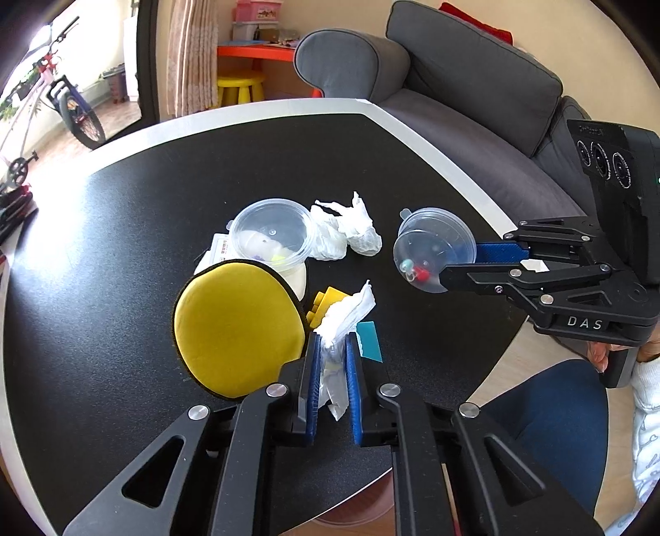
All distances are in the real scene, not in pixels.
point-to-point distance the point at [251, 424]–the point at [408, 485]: 4.5 centimeters
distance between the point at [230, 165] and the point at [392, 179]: 20.1 centimeters
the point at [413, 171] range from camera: 32.9 centimeters
